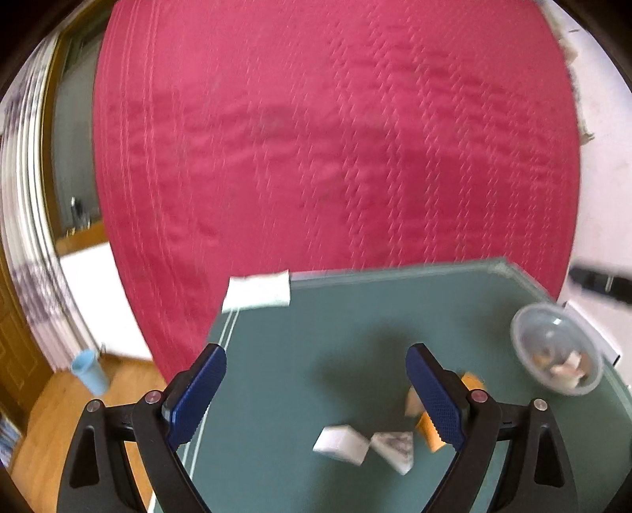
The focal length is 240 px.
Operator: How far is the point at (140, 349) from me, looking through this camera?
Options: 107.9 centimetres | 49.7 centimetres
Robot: 107.9 centimetres
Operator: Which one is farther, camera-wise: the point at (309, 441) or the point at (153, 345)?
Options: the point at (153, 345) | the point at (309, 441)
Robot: the point at (153, 345)
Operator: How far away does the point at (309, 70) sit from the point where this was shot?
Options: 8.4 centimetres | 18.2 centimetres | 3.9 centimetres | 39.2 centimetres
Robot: 39.2 centimetres
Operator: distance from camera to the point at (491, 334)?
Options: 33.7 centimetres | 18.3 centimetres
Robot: 33.7 centimetres
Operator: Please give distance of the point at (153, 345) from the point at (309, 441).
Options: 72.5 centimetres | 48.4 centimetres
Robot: 72.5 centimetres
